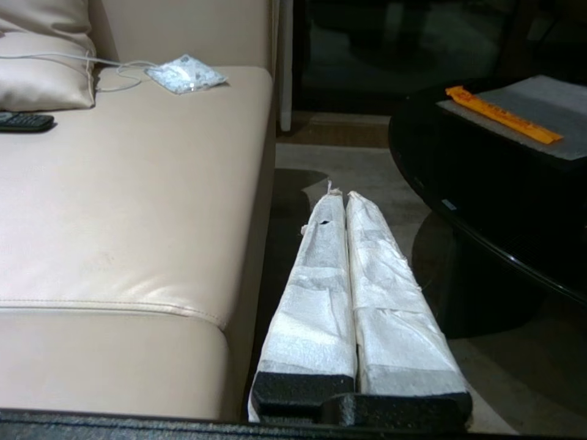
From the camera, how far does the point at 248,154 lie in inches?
26.33

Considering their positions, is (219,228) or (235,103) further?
(235,103)

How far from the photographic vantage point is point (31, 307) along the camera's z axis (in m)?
0.41

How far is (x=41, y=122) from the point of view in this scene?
0.68 meters

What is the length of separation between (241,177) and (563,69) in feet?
6.07

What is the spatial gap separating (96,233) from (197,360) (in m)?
0.23

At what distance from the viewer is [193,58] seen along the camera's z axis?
98.3cm

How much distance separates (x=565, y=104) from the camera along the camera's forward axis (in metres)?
0.91

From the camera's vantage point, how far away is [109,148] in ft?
2.14

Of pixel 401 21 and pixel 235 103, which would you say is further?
pixel 401 21

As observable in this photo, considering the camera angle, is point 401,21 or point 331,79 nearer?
point 401,21

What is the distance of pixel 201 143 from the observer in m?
0.68

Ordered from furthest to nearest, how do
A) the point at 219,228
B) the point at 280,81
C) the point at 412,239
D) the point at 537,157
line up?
1. the point at 280,81
2. the point at 412,239
3. the point at 537,157
4. the point at 219,228

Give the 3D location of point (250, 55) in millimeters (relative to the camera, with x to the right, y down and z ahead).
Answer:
(-108, -409, 994)

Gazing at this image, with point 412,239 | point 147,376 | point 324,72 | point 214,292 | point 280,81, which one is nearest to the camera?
point 147,376

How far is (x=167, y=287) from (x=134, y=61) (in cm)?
77.4

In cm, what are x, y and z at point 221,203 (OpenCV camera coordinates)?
(-10.0, -2.2, 55.2)

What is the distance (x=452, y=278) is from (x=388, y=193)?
0.63m

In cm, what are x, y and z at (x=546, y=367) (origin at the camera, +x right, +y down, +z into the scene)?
(55.5, 32.4, 83.6)

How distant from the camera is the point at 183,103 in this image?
795 mm

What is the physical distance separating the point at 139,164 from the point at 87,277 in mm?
235

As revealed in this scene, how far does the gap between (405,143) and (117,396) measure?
1.937 ft

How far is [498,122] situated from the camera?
2.617ft
